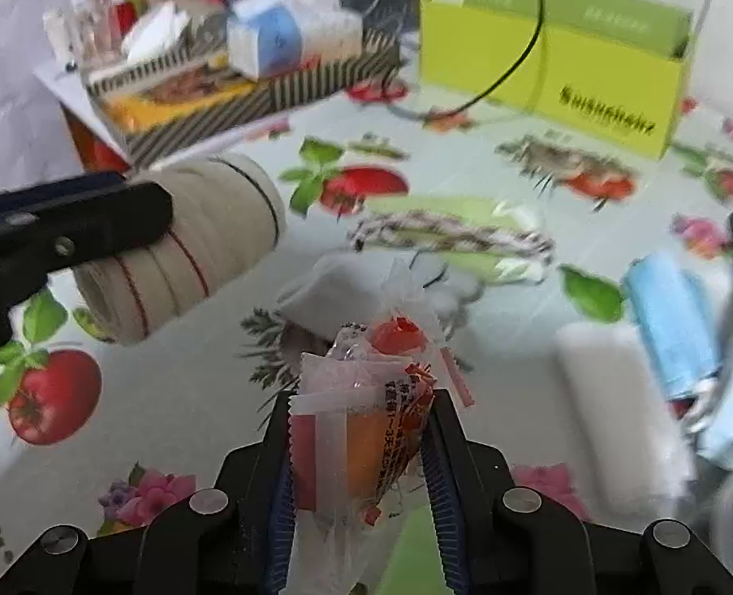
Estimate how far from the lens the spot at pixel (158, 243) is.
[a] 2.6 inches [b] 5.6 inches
b
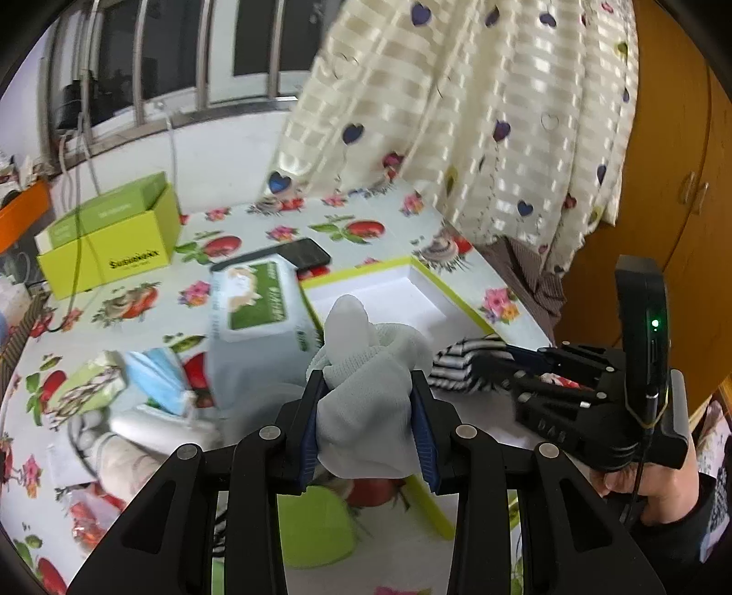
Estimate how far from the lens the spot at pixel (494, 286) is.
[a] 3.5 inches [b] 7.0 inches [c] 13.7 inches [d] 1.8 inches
c
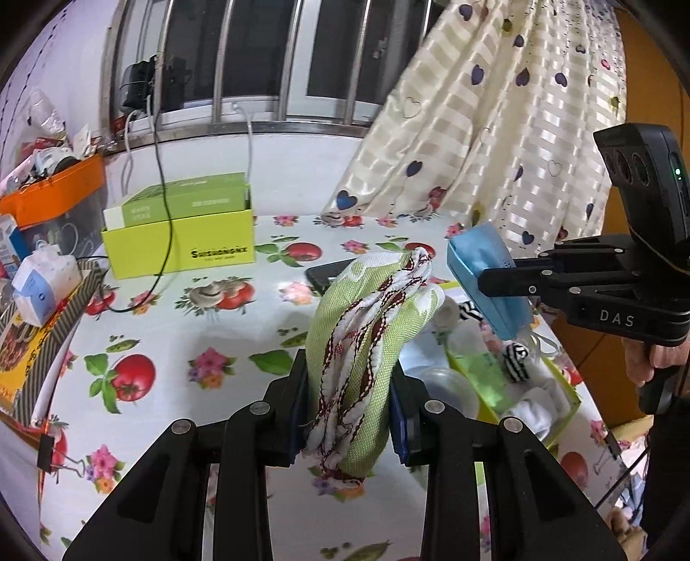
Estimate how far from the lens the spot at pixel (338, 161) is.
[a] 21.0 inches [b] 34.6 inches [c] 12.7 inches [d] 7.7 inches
a
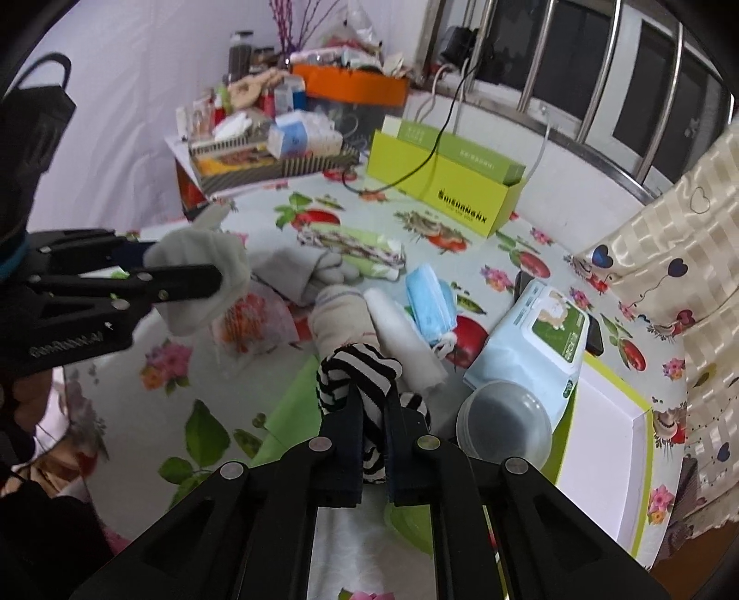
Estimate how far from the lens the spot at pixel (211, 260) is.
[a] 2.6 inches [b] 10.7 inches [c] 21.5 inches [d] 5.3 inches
d
